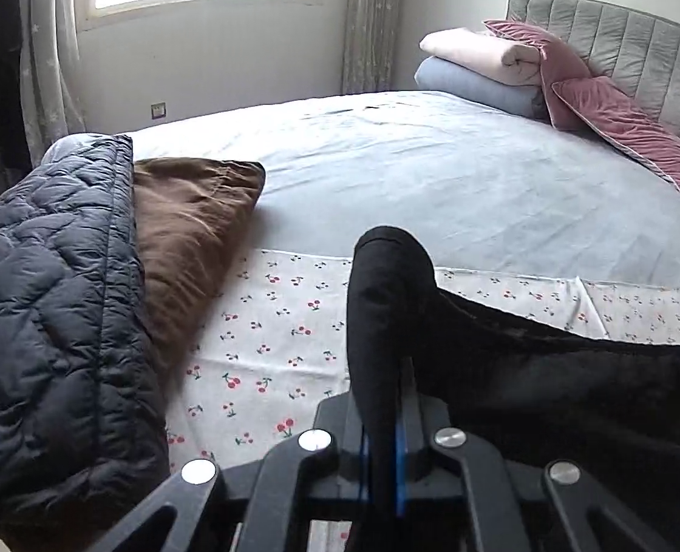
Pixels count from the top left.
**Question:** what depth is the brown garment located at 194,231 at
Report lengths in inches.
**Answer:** About 15.8 in

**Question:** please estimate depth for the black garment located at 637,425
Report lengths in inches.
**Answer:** About 7.3 in

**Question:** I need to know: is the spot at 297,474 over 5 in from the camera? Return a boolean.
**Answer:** False

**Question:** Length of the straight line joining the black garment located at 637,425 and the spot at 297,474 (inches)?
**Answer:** About 10.1 in

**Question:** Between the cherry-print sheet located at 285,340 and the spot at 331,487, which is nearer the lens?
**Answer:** The spot at 331,487

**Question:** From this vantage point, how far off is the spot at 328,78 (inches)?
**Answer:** About 81.2 in

